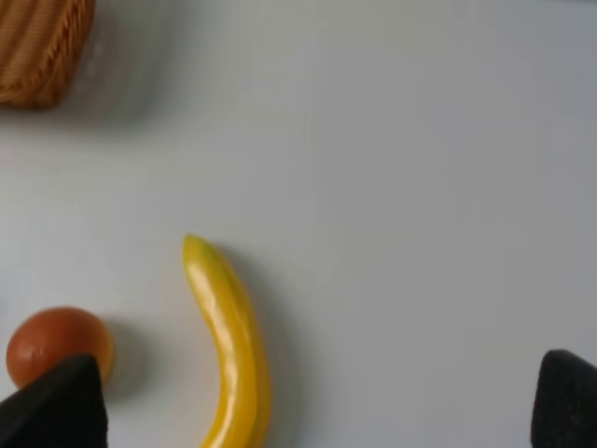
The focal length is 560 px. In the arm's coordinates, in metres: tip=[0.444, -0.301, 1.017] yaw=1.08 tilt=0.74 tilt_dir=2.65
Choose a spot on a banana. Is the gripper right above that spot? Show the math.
Banana: at (243, 414)
Going straight down, the gripper lands at: (303, 415)
Gap right in the picture ≈ -0.039 m
Gap up in the picture ≈ -0.001 m
Picture right, in the arm's axes = (cos(yaw), sin(yaw)) = (cos(1.08), sin(1.08)) = (0.471, 0.882)
Picture up, in the arm's axes = (-sin(yaw), cos(yaw)) = (-0.882, 0.471)
Move = gap right × picture right + gap up × picture up = -0.039 × (0.471, 0.882) + (-0.001) × (-0.882, 0.471) = (-0.017, -0.035) m
Target = tip + move = (0.444, -0.301) + (-0.017, -0.035) = (0.427, -0.336) m
Length of the move = √((-0.017)² + (-0.035)²) = 0.039 m
Lined up (within 0.02 m)? 0.039 ≥ 0.02, so no
